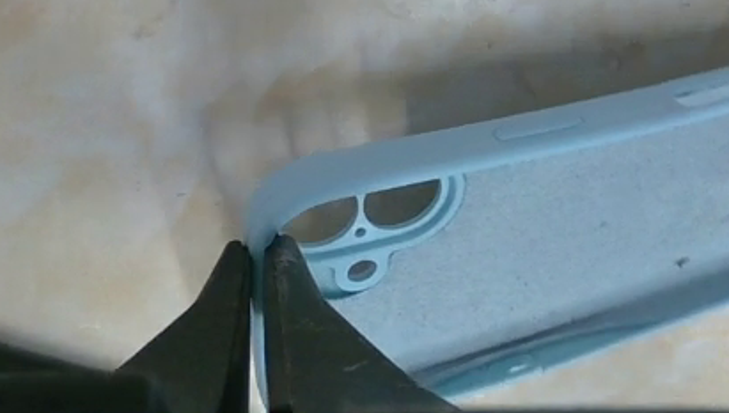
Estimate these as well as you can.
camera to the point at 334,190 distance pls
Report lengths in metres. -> I'd estimate 0.135 metres.
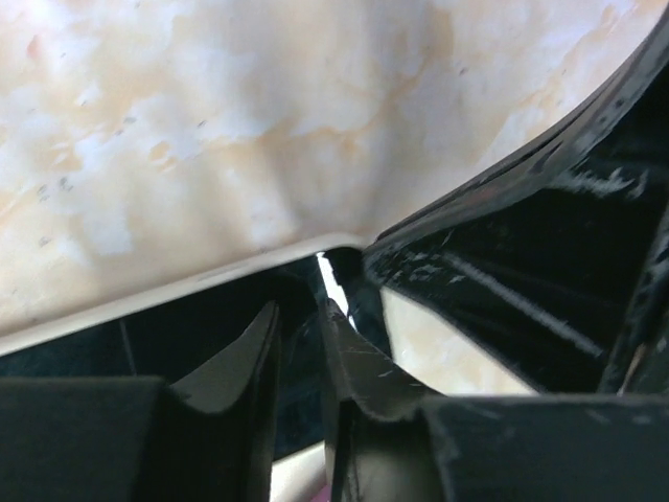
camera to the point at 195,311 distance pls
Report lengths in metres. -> I'd estimate 0.147 metres.
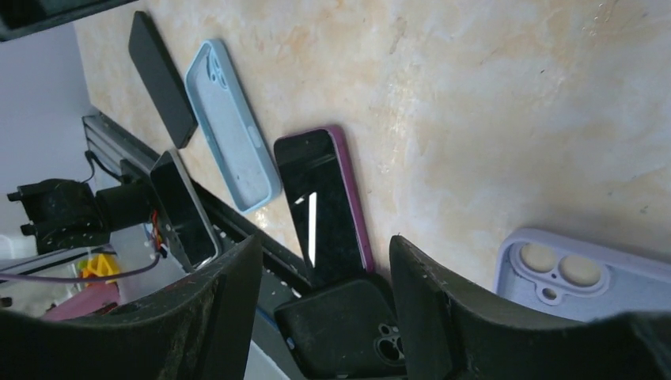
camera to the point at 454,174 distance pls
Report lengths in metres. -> I'd estimate 0.188 metres.
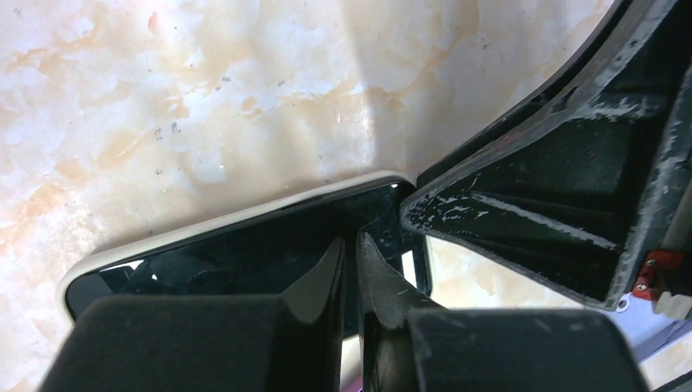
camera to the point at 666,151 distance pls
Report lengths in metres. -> I'd estimate 0.084 metres.
